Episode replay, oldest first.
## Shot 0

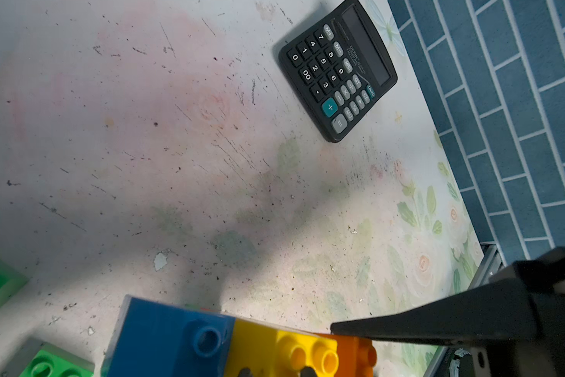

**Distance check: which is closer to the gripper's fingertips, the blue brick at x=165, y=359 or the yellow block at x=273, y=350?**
the yellow block

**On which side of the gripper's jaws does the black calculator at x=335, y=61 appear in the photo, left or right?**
right

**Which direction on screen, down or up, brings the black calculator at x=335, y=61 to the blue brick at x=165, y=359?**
down

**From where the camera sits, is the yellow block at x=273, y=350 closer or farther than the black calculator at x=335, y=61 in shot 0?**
closer

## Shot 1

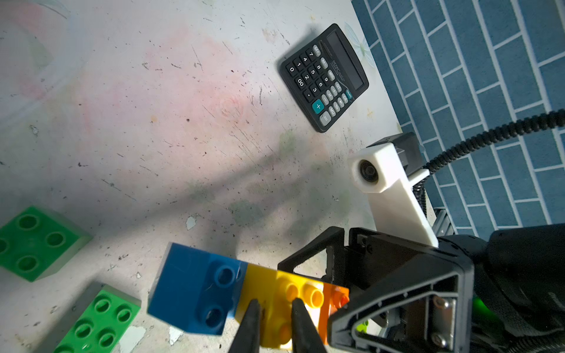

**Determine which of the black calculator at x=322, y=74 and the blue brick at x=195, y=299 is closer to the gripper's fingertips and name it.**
the blue brick

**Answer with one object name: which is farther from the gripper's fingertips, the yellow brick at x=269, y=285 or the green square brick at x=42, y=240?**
the green square brick

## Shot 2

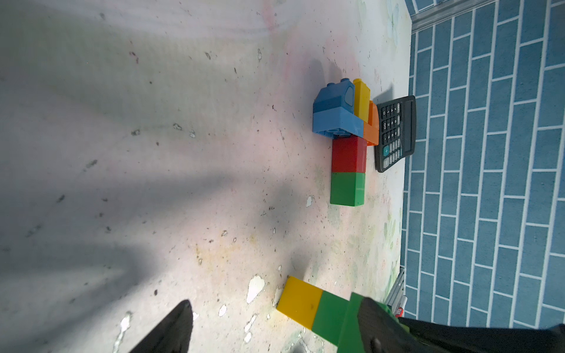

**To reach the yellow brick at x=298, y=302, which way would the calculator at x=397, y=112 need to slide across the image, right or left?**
left

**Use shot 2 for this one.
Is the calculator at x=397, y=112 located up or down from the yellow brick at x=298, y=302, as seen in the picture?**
up

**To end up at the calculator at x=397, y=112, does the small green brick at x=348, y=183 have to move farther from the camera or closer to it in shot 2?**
farther

